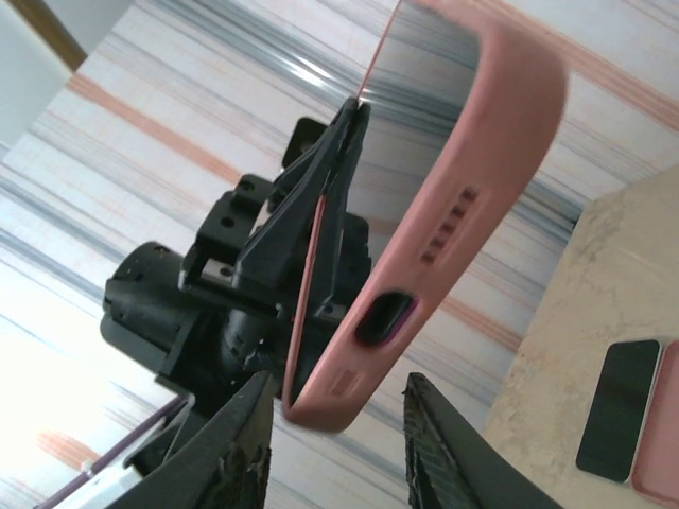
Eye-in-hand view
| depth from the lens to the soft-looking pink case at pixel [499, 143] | 4.3 centimeters |
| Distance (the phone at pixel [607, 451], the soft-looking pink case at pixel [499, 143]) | 48.6 centimeters |
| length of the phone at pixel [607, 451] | 14.5 centimeters |
